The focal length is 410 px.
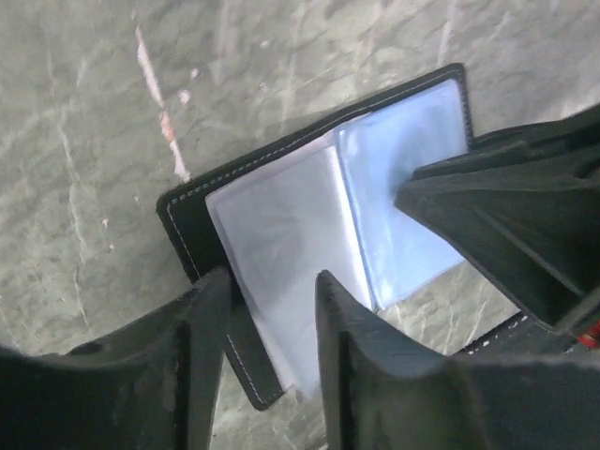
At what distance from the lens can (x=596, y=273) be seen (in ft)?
0.436

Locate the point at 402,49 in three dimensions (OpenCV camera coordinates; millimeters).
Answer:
(45, -77, 179)

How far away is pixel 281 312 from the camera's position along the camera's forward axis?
7.36 inches

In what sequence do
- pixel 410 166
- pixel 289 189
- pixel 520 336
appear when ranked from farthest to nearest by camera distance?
1. pixel 520 336
2. pixel 410 166
3. pixel 289 189

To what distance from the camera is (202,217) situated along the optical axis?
0.510 feet

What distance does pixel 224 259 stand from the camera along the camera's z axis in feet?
0.540

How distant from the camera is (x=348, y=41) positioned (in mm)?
165

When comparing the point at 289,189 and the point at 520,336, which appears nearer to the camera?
the point at 289,189

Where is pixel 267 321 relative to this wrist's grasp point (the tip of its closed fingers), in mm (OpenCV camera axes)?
(-4, 25, 35)

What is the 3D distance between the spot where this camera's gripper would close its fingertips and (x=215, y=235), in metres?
0.029

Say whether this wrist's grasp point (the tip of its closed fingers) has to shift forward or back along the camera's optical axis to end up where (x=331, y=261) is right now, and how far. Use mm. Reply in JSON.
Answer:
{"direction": "forward", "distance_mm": 41}

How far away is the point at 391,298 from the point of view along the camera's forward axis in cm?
21.4

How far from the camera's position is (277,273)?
0.587ft

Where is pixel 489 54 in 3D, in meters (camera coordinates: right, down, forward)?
(0.095, -0.085, 0.205)

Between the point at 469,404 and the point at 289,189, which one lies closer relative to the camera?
the point at 469,404

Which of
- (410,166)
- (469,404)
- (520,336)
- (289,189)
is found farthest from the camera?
(520,336)

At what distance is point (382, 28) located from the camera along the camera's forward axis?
0.171 meters

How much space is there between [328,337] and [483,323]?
208 mm

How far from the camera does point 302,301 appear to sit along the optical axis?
0.190 m

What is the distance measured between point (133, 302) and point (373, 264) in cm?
10.9

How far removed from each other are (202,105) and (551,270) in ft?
0.440

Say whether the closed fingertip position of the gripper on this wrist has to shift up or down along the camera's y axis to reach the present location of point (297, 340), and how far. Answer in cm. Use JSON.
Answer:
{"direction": "down", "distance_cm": 3.8}

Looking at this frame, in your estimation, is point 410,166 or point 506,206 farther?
point 410,166

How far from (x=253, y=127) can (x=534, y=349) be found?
28.1cm

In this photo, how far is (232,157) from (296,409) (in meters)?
0.138

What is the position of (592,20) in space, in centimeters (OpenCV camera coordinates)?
(16.8, -11.8, 23.5)
